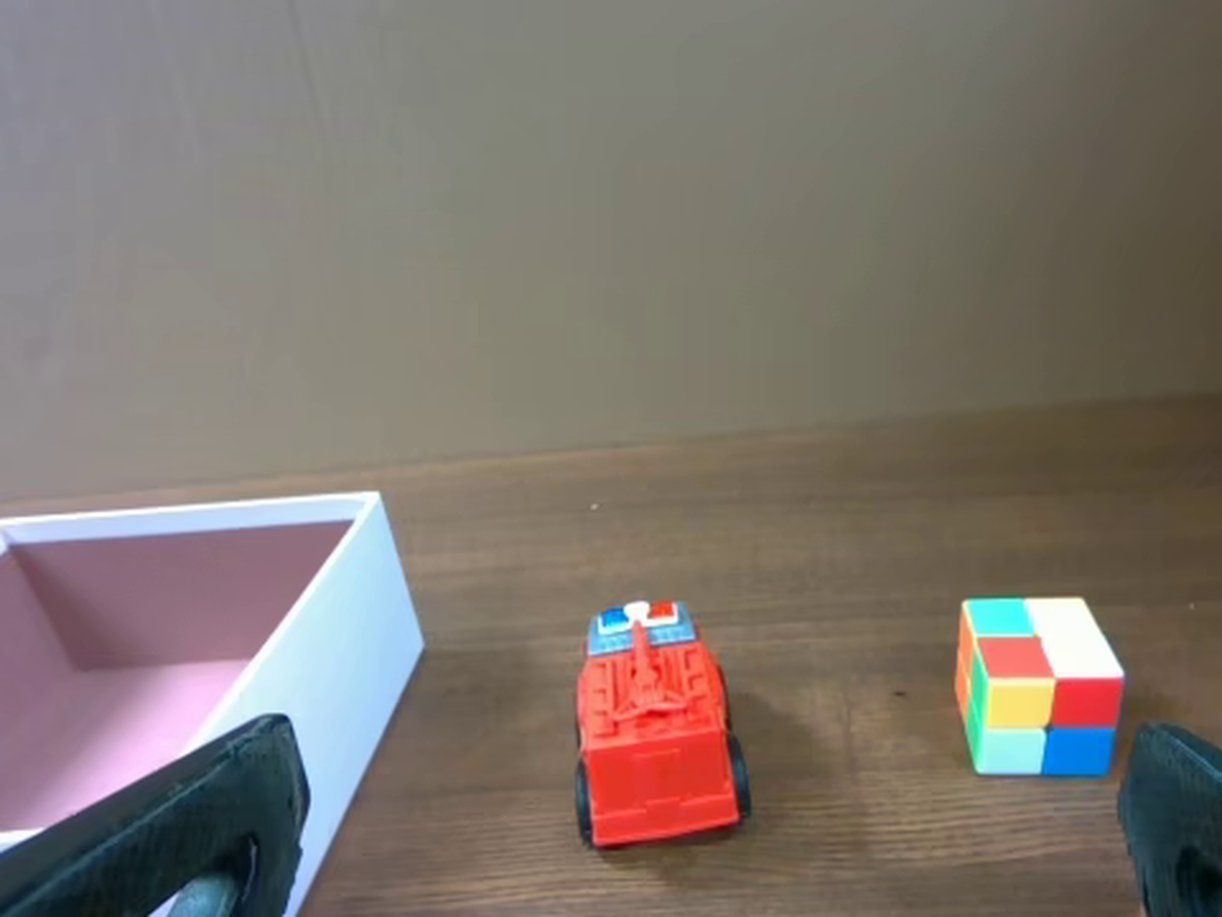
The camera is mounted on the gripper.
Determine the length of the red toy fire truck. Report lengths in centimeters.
about 8.3 cm

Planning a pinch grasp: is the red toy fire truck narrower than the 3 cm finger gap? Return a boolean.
false

